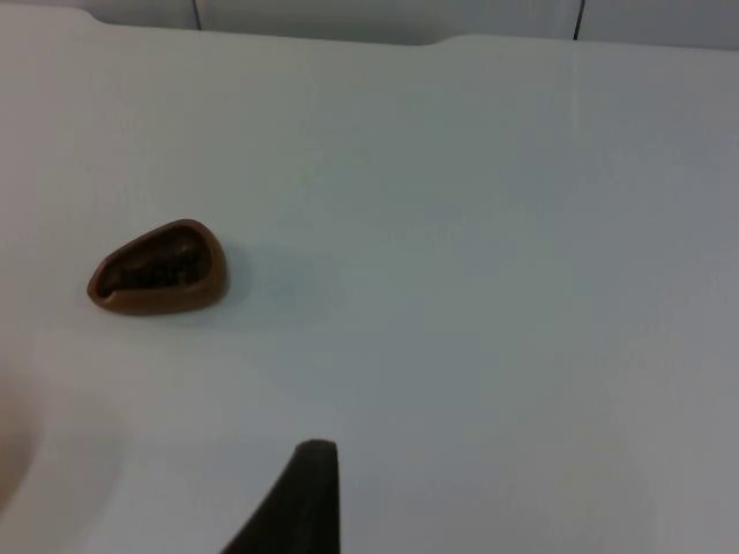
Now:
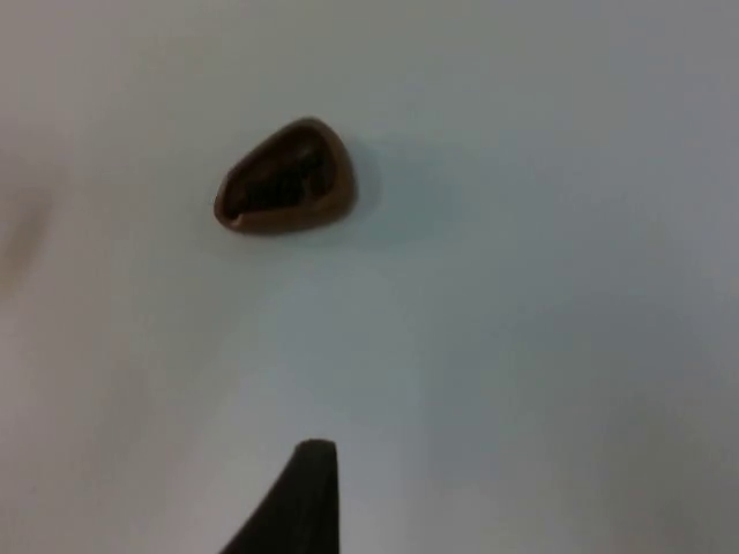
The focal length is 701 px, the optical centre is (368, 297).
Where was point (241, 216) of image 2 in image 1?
[115, 293]
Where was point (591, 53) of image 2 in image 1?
[433, 196]
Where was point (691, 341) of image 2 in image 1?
[508, 418]
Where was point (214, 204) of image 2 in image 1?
[88, 284]
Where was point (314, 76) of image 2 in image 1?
[198, 191]
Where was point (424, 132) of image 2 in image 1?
[292, 242]
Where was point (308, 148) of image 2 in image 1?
[186, 245]
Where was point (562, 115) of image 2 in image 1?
[409, 239]
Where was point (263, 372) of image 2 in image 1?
[118, 439]
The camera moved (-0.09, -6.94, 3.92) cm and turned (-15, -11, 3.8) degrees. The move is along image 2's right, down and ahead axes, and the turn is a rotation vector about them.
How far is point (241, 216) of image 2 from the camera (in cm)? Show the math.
In image 1: (115, 293)
Lens distortion: small
Corrected for the turn = (115, 293) rotated by (15, 11, -3.8) degrees = (248, 122)
Disparity in y = 122 − 216 = -94 px
Pixels from centre = 122 − 297 = -175 px
Depth = (focal length × move down − pixels from centre × move ahead) / disparity = (701 × (-6.94) − (-175) × 3.92) / (-94) = (-4864.94 − (-686)) / (-94) = -4178.94 / (-94) = 44.5 cm
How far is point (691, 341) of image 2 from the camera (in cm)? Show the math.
In image 1: (508, 418)
Lens distortion: small
Corrected for the turn = (508, 418) rotated by (15, 11, -3.8) degrees = (656, 220)
Disparity in y = 220 − 341 = -121 px
Pixels from centre = 220 − 297 = -77 px
Depth = (focal length × move down − pixels from centre × move ahead) / disparity = (701 × (-6.94) − (-77) × 3.92) / (-121) = (-4864.94 − (-301.84)) / (-121) = -4563.1 / (-121) = 37.7 cm
